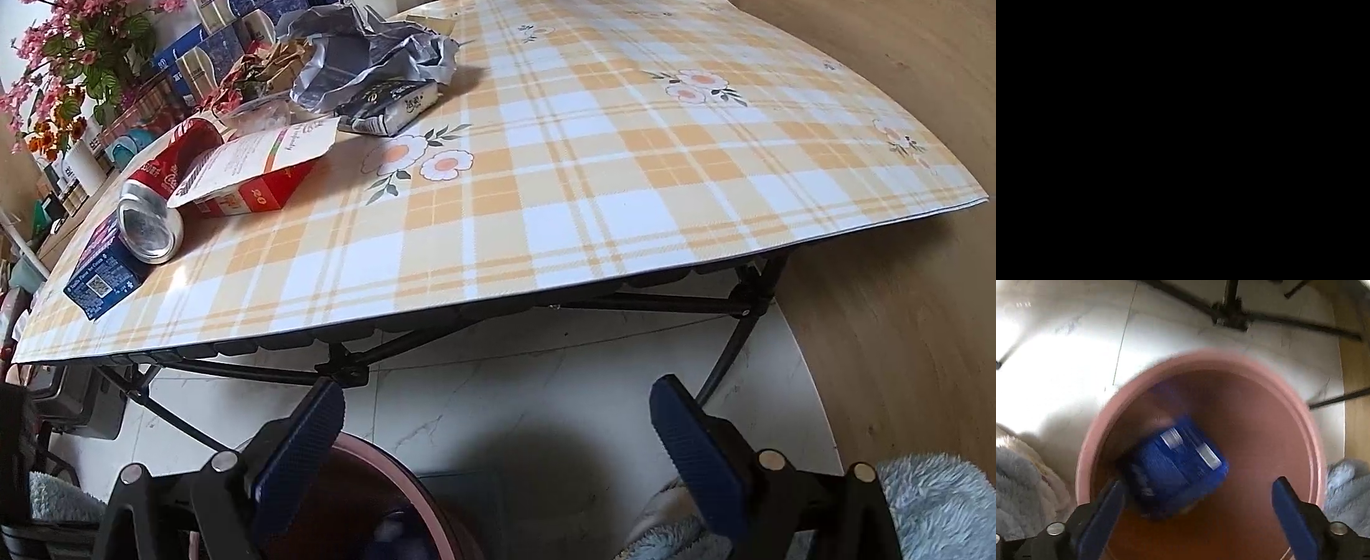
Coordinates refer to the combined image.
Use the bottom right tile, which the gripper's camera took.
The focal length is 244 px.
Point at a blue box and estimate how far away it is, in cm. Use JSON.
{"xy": [1176, 465], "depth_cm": 30.2}
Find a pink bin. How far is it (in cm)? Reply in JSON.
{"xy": [1293, 406], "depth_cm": 25.4}
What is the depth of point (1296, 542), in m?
0.08
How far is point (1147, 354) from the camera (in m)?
0.55
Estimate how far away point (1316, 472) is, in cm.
25.4
